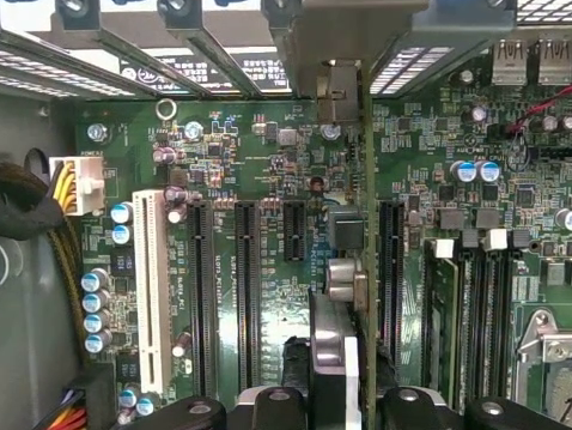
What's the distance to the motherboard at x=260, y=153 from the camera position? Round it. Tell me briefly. It's about 20 cm away.
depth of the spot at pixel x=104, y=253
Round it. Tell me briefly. It's about 21 cm away.
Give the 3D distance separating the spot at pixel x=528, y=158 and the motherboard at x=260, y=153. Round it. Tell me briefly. approx 11 cm
